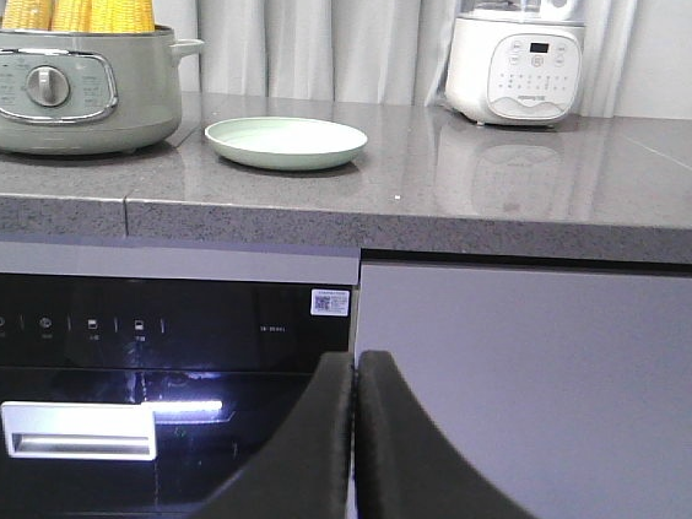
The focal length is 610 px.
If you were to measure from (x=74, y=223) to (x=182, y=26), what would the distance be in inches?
25.85

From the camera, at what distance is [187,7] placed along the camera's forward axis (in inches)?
43.22

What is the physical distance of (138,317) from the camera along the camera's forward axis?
0.65 m

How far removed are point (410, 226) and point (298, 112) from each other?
51.8 cm

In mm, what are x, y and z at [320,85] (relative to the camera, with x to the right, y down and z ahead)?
(-48, -335, 1165)

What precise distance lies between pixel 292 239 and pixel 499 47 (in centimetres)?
54.5

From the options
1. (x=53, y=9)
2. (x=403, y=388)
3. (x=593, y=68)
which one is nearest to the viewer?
(x=403, y=388)

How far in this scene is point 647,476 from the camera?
31.78 inches

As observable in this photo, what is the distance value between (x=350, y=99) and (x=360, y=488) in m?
1.14

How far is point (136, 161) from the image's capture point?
703 mm

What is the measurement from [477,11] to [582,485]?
73.6 cm

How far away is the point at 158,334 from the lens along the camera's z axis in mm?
656

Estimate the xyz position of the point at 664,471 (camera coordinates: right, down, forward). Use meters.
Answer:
(0.418, 0.279, 0.806)

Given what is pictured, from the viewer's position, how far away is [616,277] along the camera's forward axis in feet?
2.18

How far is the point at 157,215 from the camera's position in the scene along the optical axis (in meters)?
0.59

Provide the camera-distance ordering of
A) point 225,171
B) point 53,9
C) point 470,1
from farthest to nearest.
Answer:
point 470,1
point 53,9
point 225,171

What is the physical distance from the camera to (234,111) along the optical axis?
40.03 inches

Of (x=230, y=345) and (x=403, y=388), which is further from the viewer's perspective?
(x=230, y=345)

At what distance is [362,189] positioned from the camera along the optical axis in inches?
26.04

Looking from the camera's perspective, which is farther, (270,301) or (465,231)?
(270,301)

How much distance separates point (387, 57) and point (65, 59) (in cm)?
65.9

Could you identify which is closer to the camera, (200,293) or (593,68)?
(200,293)

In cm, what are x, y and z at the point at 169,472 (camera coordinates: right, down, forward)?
(-20.8, 25.2, 73.5)
